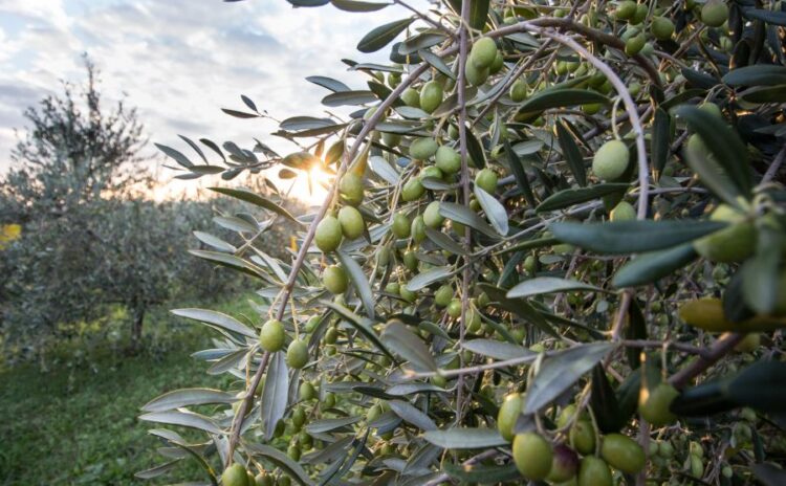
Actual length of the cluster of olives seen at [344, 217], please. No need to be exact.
6 cm.
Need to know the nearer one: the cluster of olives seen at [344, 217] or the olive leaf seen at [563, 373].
The olive leaf.
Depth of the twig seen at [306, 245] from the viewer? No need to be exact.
37 cm.
